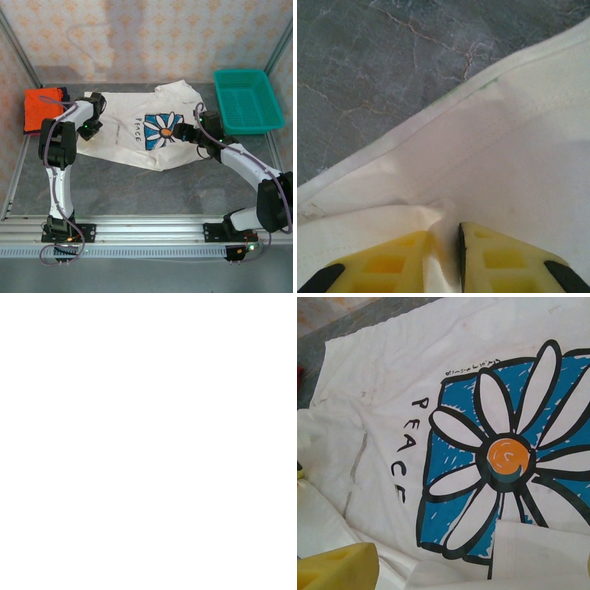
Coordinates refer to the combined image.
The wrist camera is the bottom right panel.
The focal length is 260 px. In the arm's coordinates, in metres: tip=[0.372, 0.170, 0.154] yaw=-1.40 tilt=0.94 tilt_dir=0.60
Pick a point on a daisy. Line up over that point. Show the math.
Daisy: pixel (509, 454)
Spot straight below the gripper: (570, 556)
Error right in the picture: about -0.046 m
Error up in the picture: about 0.095 m
Picture right, in the arm's axes = (cos(yaw), sin(yaw)) = (cos(-1.40), sin(-1.40)) = (0.170, -0.985)
Picture up, in the arm's axes = (-sin(yaw), cos(yaw)) = (0.985, 0.170)
Move = error right * picture right + error up * picture up = -0.046 * (0.170, -0.985) + 0.095 * (0.985, 0.170) = (0.086, 0.061) m
New position = tip + move = (0.372, 0.170) + (0.086, 0.061) = (0.458, 0.231) m
Length of the move = sqrt(0.086^2 + 0.061^2) = 0.105 m
Lined up already (within 0.02 m)? 0.105 >= 0.02, so no
